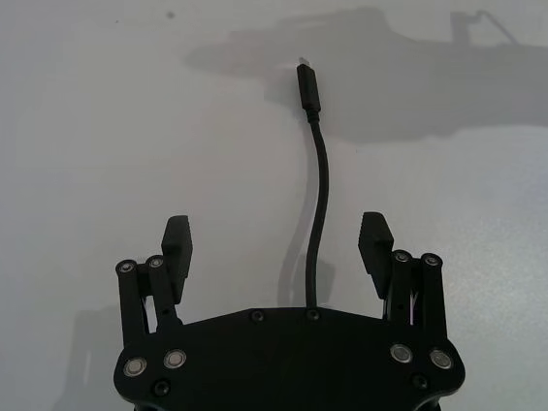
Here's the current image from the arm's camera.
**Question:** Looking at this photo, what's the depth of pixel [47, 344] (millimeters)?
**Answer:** Roughly 196 mm from the viewpoint.

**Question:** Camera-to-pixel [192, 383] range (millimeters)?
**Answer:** About 97 mm.

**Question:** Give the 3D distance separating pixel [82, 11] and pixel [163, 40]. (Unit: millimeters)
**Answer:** About 77 mm, straight-line.

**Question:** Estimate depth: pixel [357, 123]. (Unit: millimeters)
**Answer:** The camera is 239 mm from pixel [357, 123].

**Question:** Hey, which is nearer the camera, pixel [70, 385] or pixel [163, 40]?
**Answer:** Pixel [70, 385] sits closer.

